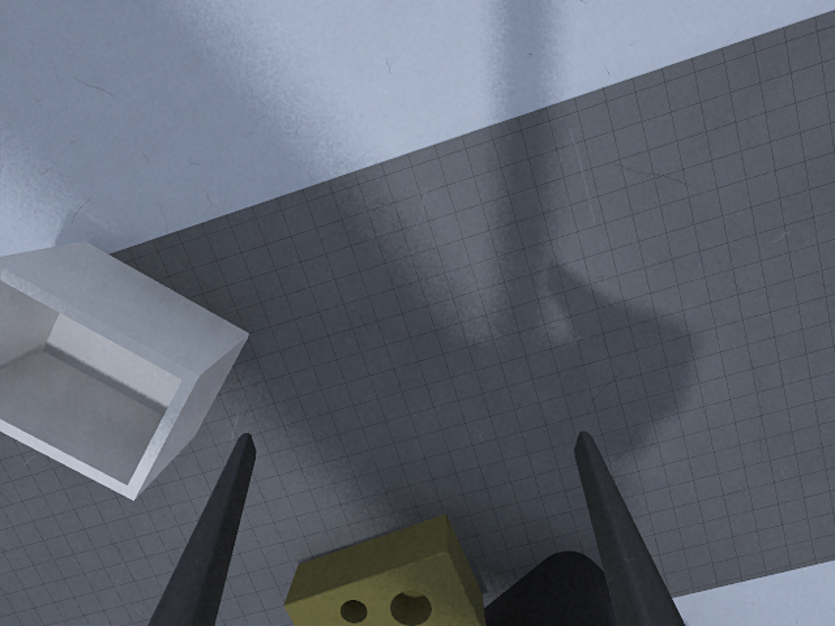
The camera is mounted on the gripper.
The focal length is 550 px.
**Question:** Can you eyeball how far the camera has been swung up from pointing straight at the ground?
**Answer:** 14°

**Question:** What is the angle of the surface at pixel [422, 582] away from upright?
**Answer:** 90°

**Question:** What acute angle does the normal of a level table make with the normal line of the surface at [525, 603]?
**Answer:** 90°

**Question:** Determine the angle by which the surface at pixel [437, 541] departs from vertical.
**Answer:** 0°

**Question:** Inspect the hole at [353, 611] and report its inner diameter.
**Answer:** 11 millimeters

